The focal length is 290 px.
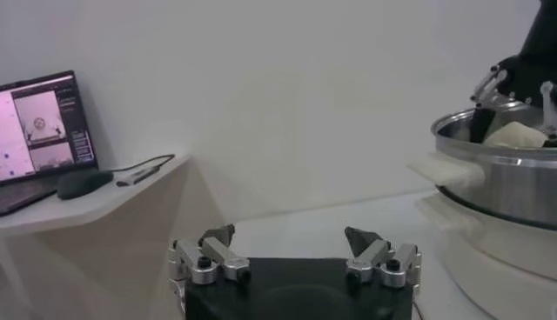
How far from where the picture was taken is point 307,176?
0.715 meters

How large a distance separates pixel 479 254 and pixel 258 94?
52.9cm

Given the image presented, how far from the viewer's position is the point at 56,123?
729 millimetres

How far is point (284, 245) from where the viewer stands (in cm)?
58.8

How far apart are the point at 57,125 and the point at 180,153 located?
32.4 cm

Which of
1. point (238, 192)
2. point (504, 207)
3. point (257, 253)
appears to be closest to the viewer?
point (504, 207)

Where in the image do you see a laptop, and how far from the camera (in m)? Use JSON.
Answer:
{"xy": [39, 122], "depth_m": 0.733}

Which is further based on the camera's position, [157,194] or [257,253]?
[157,194]

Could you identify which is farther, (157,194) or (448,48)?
(157,194)

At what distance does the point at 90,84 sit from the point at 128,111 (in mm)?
119

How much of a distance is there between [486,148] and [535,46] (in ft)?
0.454

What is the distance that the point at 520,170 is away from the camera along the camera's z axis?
251 mm

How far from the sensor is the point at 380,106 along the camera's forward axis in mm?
654

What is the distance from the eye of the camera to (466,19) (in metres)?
0.590

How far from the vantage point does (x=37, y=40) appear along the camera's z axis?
0.717m

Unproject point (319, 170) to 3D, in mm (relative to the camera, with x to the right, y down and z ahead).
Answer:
(101, 15, 707)

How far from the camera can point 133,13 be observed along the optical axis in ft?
2.211

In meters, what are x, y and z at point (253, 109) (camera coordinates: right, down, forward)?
(-0.060, -0.134, 0.691)
